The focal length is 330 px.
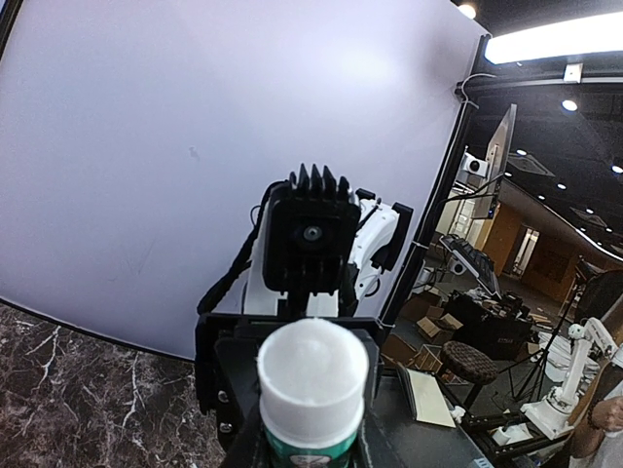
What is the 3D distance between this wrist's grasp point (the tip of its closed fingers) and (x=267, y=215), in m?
0.076

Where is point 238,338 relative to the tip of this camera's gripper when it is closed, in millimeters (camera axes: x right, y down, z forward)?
(-34, -5, 59)

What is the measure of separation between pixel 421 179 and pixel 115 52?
680 mm

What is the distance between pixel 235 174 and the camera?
1.993 ft

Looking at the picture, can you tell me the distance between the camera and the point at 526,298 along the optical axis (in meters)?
3.868

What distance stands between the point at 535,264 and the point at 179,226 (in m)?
4.919

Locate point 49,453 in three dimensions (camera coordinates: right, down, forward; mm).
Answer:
(-332, 285, 281)

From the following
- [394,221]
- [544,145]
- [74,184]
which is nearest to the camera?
[394,221]

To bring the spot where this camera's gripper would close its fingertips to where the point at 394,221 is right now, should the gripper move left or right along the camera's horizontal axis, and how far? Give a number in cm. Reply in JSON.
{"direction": "right", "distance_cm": 12.9}

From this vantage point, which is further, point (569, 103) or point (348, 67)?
point (569, 103)

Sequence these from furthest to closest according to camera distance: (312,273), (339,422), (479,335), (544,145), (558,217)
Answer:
(558,217) → (544,145) → (479,335) → (312,273) → (339,422)

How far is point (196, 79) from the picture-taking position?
0.542 m

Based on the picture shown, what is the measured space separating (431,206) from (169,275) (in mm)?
577

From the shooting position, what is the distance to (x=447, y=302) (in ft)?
11.892

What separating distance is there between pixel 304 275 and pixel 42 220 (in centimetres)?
66.1

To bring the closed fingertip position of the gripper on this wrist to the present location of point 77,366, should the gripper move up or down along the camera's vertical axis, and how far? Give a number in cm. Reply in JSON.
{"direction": "down", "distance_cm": 17.2}

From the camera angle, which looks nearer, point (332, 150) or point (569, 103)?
point (332, 150)

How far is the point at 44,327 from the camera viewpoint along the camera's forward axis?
1.626 ft

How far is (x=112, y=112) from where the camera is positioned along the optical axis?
1.709 ft

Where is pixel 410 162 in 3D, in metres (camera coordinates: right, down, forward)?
(0.228, -0.155, 0.680)

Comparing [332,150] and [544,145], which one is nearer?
[332,150]

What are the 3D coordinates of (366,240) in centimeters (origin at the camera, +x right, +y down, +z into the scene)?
(7.6, 0.6, 39.8)

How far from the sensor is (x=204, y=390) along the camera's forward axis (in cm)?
17.1

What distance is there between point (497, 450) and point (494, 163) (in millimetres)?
643

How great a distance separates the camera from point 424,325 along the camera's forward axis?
3.286 meters

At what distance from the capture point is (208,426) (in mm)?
469

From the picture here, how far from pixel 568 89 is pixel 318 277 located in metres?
0.529
